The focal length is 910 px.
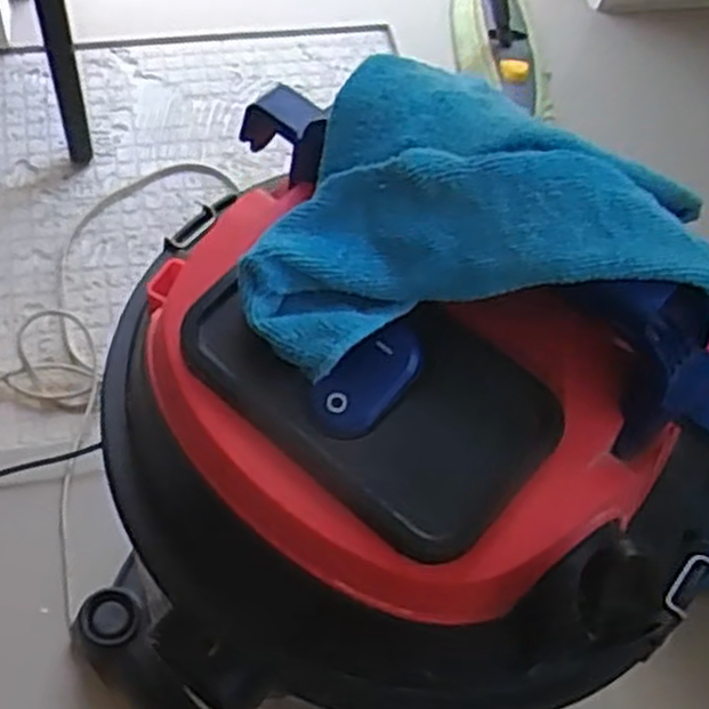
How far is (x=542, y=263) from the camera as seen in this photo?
340mm

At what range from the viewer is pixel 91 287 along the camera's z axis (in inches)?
40.09

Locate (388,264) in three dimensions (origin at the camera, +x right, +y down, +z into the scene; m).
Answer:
(0.013, -0.034, 0.353)

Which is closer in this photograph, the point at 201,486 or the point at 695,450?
the point at 695,450

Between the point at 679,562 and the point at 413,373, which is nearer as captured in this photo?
the point at 413,373

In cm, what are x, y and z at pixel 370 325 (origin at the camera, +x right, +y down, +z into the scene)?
(0.6, -1.1, 35.4)

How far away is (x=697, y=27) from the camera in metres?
1.312

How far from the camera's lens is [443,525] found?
34.8 cm

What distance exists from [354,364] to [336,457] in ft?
0.122

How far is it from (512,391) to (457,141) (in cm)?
9.9

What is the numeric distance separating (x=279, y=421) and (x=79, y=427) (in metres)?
0.615

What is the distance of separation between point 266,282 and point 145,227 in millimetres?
751

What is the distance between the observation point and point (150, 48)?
1.201m

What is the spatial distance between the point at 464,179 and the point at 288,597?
20.3cm

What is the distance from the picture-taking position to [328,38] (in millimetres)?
1223

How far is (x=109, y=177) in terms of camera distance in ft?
3.593

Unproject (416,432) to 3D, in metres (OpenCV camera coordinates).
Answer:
(0.024, 0.031, 0.364)

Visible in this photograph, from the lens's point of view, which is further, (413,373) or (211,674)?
(211,674)

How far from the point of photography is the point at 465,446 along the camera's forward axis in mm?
361

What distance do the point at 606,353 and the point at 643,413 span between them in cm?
3.0

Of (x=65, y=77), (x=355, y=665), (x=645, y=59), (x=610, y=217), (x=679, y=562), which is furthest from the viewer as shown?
(x=645, y=59)

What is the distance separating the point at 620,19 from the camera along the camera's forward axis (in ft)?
4.377

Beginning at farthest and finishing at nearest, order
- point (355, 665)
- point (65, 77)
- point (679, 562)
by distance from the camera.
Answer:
point (65, 77), point (679, 562), point (355, 665)
